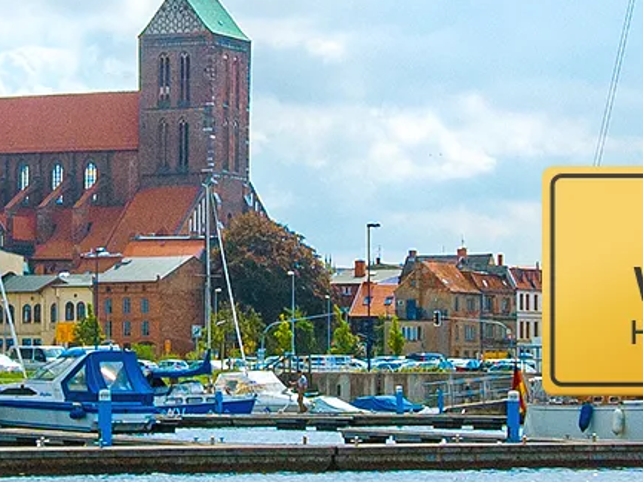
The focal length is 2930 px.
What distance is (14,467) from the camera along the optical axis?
39248 mm

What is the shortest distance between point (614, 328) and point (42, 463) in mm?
33874

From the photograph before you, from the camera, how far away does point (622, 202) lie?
623 cm

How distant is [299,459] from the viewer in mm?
40541

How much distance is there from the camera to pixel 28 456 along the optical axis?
130 feet

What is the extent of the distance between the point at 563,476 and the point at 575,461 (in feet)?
1.63

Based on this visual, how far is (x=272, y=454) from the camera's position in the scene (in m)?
40.3

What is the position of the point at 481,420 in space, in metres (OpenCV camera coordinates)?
(3.23, 3.63, 59.57)

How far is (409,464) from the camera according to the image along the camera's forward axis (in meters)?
41.1

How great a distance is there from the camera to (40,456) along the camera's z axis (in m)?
39.7

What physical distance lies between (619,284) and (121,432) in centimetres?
5333

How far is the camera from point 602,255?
6.17m

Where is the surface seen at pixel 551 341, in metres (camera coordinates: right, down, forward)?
(0.48, 0.21, 6.14)

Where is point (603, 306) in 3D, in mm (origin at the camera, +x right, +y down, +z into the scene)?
(587, 136, 6163)

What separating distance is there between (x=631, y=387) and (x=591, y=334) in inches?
5.4

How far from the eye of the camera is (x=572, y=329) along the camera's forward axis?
6155 mm
